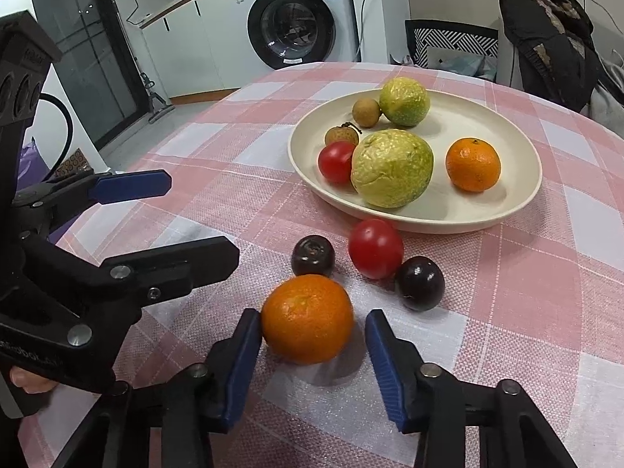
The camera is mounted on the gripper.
closer one? the cream plate / the orange at (308, 311)
Answer: orange
From where this photo was taken, how far away is the larger green-yellow fruit at (404, 101)? Report lengths in centimeters. Leave out the unit.
Answer: 17.2
will need to grip the red tomato at (374, 243), how wide is it
Report lengths in centimeters. Leave out the unit.
Answer: 2.2
How far away from the viewer does the red tomato at (374, 243) sit? Report lengths in centimeters. Leave out the unit.
Answer: 10.7
Does a 2 centimeters opening suffice to grasp the orange at (308, 311) across its width? Answer yes or no.
Answer: no
